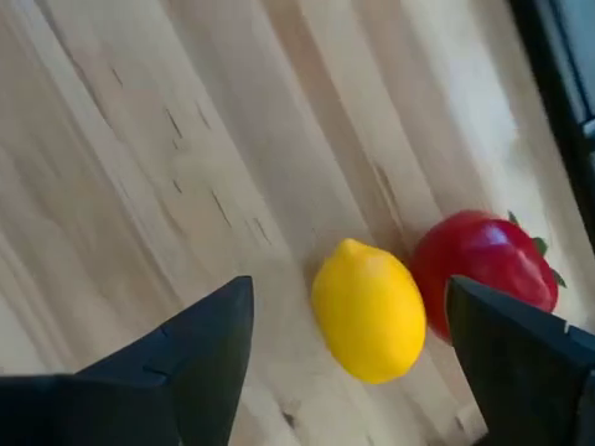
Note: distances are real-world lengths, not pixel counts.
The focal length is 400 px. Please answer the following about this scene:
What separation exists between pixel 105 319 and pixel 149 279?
2.6 cm

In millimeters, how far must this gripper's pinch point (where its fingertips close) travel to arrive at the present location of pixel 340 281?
78

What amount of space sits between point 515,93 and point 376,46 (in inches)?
3.87

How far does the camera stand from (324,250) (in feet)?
0.715

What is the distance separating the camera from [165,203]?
195 mm

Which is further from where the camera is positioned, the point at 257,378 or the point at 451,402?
the point at 451,402

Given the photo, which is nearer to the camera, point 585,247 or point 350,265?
point 350,265

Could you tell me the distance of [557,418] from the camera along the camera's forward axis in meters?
0.062

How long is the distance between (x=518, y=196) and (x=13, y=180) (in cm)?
27.4

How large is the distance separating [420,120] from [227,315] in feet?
0.617

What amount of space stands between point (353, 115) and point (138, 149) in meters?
0.111

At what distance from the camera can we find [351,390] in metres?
0.226

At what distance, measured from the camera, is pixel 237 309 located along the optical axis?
0.086 metres

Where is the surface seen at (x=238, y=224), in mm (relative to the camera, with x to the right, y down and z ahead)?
(-29, 1, 205)

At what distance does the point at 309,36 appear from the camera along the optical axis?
0.209 metres

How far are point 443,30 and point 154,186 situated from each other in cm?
18.3

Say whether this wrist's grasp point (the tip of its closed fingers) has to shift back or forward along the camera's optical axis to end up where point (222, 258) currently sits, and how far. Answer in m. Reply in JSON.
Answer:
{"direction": "forward", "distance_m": 0.095}

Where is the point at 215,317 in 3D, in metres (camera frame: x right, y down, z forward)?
(-0.016, 0.018, 0.078)

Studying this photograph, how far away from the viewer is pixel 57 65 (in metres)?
0.180

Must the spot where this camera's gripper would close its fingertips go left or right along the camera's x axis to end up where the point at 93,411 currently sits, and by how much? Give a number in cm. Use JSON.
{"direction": "left", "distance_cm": 3.7}

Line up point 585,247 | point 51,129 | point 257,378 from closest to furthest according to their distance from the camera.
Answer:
point 51,129, point 257,378, point 585,247

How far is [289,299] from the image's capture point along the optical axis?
0.214 meters

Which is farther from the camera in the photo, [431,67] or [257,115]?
[431,67]

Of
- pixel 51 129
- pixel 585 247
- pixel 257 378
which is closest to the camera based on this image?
pixel 51 129

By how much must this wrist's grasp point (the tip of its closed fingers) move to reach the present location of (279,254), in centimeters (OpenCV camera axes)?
(-2.5, -0.2, 10.3)

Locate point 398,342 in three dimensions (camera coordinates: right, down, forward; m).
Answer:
(0.047, 0.055, 0.182)

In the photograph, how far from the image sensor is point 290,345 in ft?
0.706
